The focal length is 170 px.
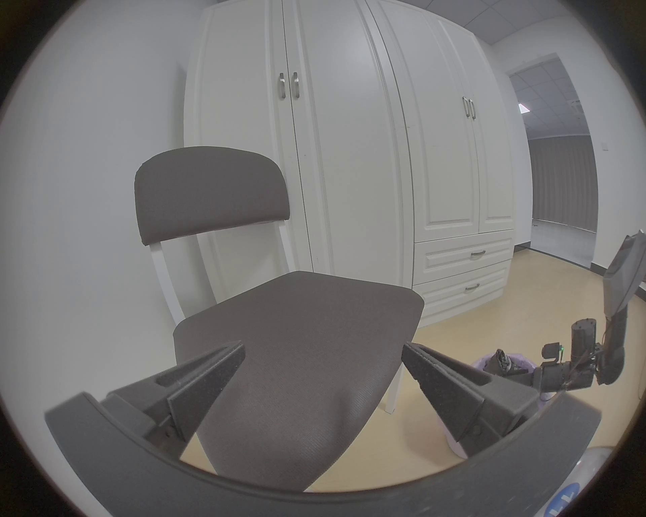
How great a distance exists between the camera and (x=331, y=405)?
0.437ft

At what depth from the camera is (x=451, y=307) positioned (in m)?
0.769

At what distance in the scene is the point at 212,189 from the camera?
1.103ft

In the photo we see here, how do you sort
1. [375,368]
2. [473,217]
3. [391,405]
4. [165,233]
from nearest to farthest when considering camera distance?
[375,368], [165,233], [391,405], [473,217]

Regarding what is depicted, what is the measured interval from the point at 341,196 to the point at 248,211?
0.302 metres

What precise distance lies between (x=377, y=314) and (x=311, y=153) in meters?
0.508

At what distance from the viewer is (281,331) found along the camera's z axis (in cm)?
24.9

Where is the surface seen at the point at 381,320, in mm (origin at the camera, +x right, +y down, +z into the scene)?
(87, 92, 245)

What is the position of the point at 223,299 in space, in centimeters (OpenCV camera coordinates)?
(-38.1, 15.5, 60.9)

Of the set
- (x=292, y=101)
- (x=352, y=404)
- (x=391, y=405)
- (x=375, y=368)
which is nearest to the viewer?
(x=352, y=404)

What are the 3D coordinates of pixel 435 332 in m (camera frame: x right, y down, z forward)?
(0.551, 0.358, 0.723)

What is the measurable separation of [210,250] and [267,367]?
52.4 centimetres

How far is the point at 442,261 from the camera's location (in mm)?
666

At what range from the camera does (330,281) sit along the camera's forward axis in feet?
1.330

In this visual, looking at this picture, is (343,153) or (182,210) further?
(343,153)

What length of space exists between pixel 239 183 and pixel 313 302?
33.2cm

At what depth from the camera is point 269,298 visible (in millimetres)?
358

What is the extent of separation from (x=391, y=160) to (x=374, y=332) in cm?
57.3

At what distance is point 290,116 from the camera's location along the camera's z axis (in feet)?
1.524

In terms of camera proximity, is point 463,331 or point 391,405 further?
point 463,331

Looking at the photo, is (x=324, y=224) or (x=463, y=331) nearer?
(x=324, y=224)

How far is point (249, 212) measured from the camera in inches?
16.09

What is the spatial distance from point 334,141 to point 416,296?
0.515 meters
